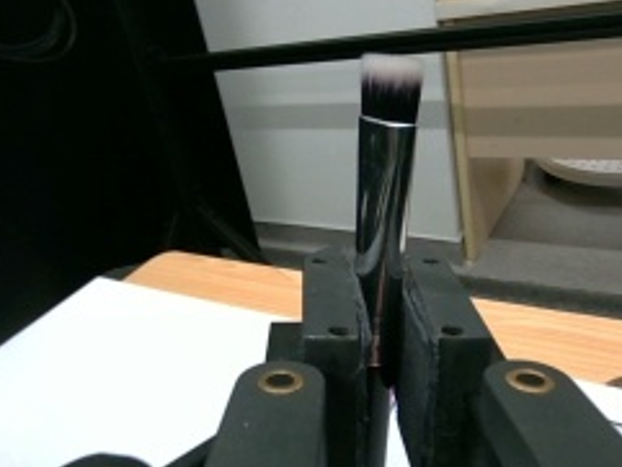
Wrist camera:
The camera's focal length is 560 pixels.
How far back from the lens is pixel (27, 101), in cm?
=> 140.2 cm
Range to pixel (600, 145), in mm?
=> 1313 mm
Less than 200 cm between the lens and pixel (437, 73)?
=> yes
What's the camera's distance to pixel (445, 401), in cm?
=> 7.7 cm
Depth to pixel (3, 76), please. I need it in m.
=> 1.355 m
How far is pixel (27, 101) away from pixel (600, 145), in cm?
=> 138.6 cm
